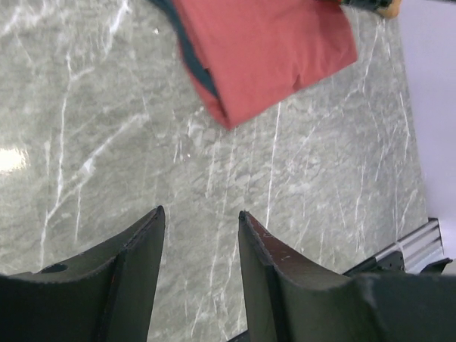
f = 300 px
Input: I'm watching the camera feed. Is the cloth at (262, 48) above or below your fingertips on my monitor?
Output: above
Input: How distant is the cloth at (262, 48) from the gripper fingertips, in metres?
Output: 0.33 metres
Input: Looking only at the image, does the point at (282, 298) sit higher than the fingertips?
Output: no
